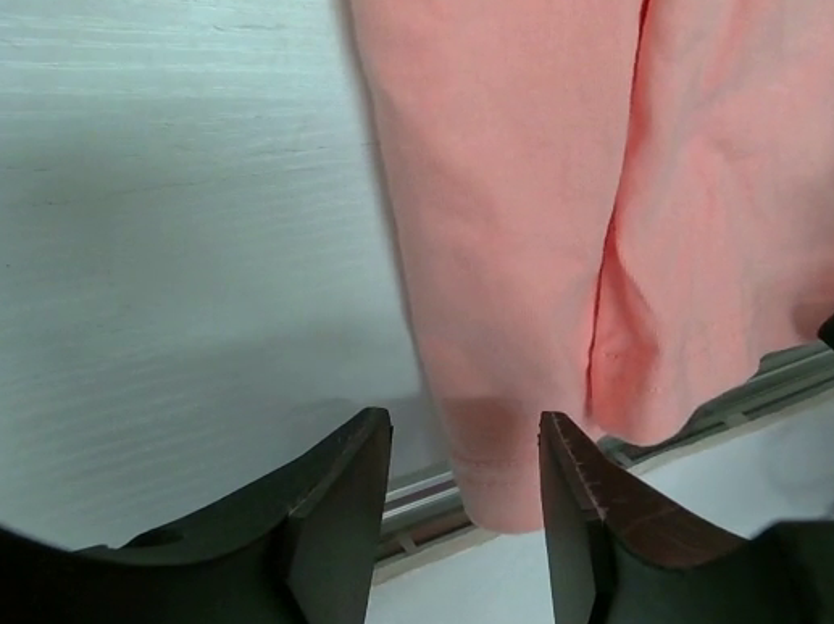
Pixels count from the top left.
The fingertips would draw even with the shirt seen at <626, 153> after a forward move of 2.2 inches.
The distance separating the metal rail seen at <417, 500> from the fingertips is 1.9 inches.
With respect to the fingers, the shirt seen at <626, 153> is located on the right.
